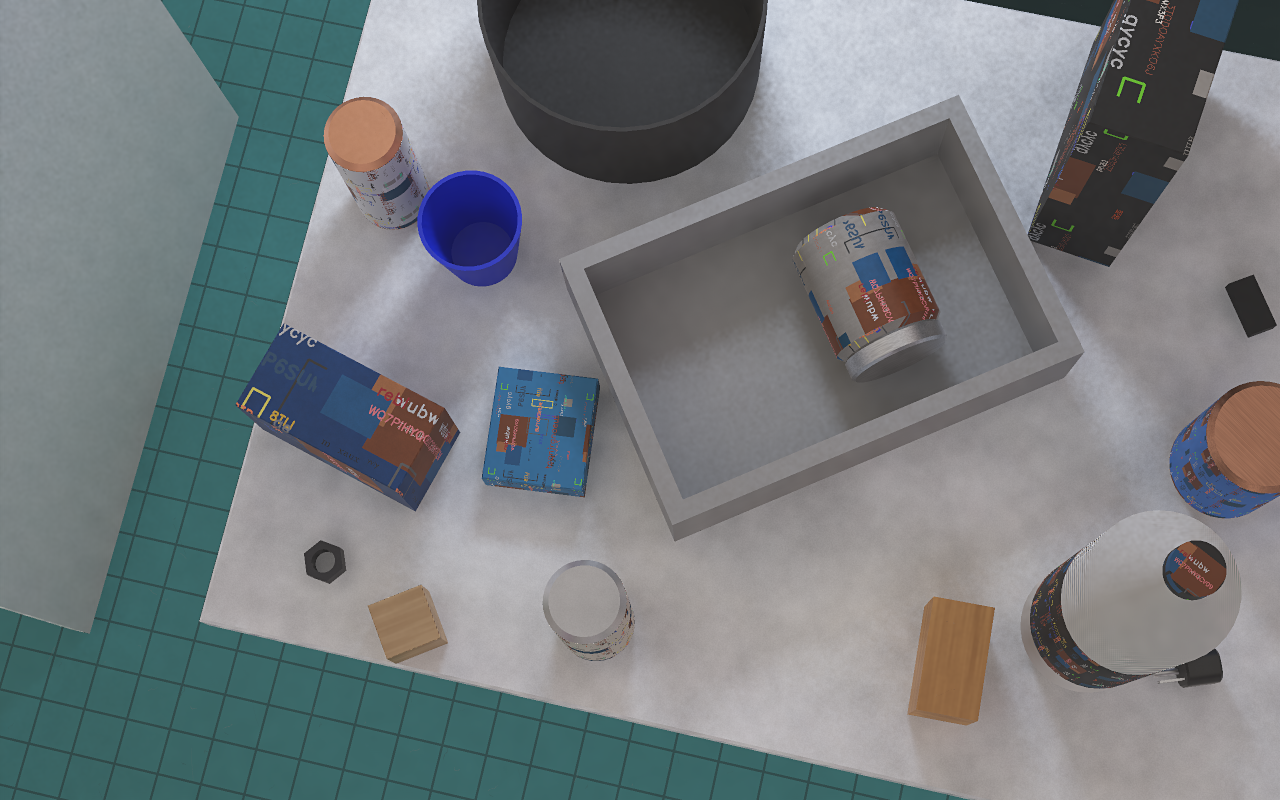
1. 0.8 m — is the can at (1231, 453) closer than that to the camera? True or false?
False.
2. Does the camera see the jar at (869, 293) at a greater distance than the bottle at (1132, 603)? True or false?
True.
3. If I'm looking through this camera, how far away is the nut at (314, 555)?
Approximately 1.32 m.
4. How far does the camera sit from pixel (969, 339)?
Looks like 1.35 m.
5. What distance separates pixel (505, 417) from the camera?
That's 1.32 m.
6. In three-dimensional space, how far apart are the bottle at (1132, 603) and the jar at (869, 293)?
0.32 m or so.
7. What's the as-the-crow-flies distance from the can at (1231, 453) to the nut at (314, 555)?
Around 0.62 m.
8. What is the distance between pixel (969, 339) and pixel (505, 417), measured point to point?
Looks like 0.33 m.
